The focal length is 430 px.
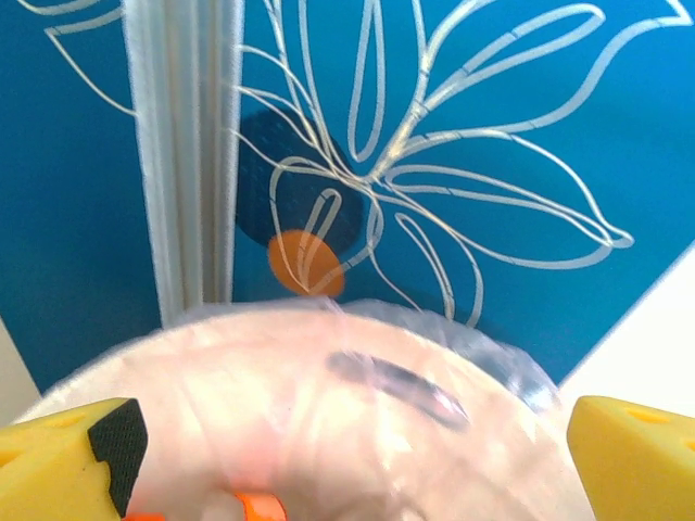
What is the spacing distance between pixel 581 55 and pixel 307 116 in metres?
0.14

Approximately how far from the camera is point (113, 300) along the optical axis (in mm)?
280

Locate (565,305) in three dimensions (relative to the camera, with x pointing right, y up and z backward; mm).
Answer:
(124, -26, -242)

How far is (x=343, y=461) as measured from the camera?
28.2 centimetres

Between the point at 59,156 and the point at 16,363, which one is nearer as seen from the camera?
the point at 59,156

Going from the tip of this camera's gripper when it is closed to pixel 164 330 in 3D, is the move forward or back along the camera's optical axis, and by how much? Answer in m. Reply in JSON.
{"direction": "forward", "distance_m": 0.104}

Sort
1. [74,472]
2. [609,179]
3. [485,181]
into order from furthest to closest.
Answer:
[485,181] → [609,179] → [74,472]

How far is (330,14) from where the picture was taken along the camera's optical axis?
0.680 ft

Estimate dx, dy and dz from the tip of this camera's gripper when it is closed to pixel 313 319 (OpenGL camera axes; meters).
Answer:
(-0.020, 0.004, -0.130)

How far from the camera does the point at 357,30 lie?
0.21m

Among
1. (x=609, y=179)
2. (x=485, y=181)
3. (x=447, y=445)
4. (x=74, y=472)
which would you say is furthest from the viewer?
(x=447, y=445)

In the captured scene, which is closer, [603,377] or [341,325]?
[341,325]

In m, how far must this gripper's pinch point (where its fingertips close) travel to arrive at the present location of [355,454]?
0.21

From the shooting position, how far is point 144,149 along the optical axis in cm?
24.6

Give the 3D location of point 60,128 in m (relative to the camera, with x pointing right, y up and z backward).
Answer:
(-0.135, 0.061, -0.198)

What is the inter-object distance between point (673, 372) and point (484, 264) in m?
0.12

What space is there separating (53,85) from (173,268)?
0.15 metres

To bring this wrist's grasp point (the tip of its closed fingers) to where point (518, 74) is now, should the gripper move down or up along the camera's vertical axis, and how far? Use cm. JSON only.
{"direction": "up", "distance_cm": 11.7}

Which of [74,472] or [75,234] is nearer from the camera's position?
[74,472]

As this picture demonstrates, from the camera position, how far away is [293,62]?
22.8 centimetres

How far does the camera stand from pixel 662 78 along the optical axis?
0.556 feet

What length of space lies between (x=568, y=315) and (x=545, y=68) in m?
0.14

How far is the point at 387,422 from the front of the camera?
0.859 feet

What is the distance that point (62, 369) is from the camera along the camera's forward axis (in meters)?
0.26

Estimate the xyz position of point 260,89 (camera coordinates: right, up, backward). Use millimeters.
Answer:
(-51, 98, -245)
